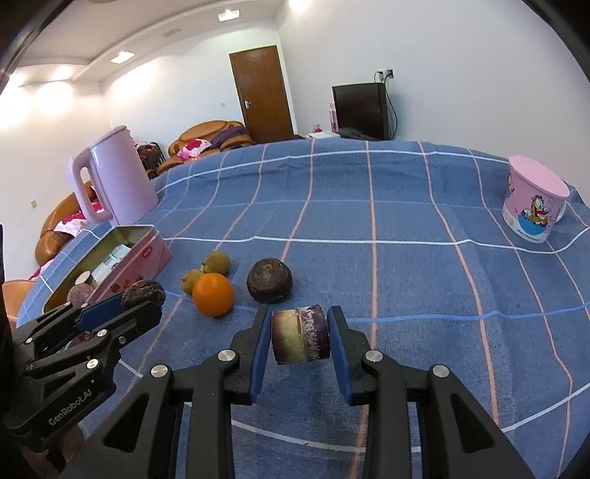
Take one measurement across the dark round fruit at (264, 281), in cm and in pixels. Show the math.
Physical size ≈ 3.8 cm
Endpoints: (246, 281), (292, 281)
Size in pixels = 292 - 246 = 46 px
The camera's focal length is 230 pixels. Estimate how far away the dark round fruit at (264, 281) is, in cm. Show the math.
Depth = focal length · physical size / size in pixels = 230 · 3.8 / 46 = 19.0 cm
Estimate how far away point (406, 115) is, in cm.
117.0
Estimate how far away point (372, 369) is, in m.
0.07
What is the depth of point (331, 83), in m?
1.95
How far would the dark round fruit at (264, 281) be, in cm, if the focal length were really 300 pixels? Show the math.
Depth = focal length · physical size / size in pixels = 300 · 3.8 / 46 = 24.8 cm
